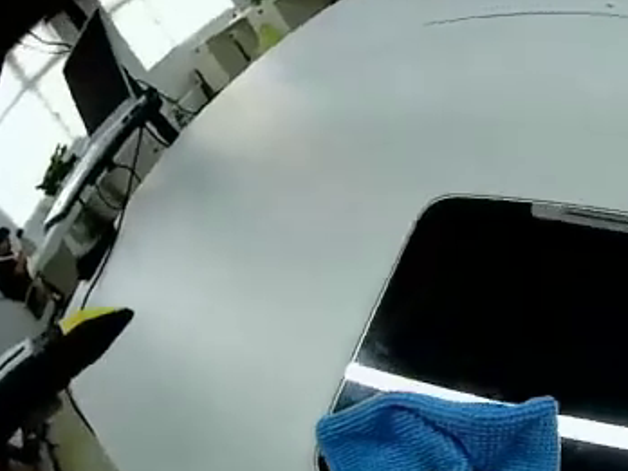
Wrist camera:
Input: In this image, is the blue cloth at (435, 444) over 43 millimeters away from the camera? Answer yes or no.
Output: Yes
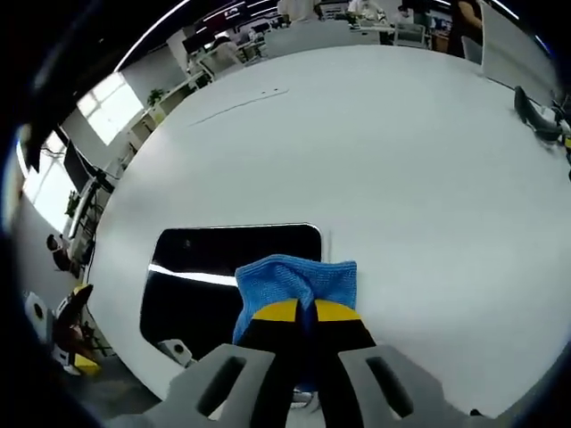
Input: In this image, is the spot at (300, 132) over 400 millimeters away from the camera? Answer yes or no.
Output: No
